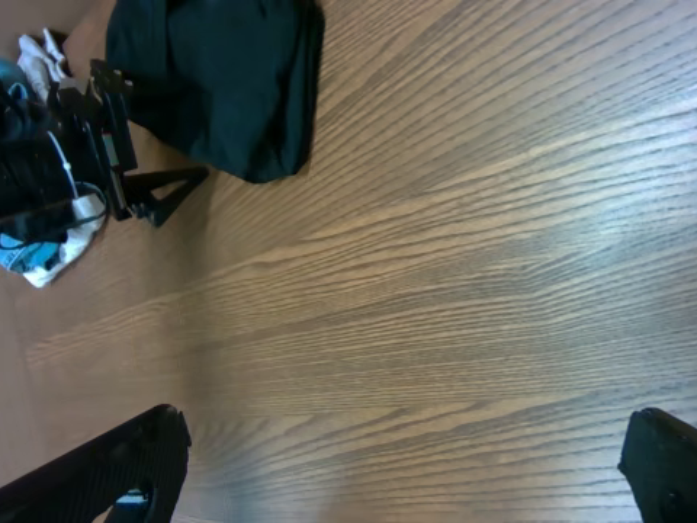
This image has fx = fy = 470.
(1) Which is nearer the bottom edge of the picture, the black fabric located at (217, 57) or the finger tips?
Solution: the finger tips
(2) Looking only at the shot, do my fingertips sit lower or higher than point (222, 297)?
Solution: lower
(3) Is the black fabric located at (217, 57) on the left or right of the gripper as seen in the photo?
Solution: left
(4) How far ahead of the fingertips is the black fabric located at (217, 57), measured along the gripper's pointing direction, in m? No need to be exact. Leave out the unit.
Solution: 0.39
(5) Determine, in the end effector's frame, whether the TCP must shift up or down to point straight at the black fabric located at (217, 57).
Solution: up
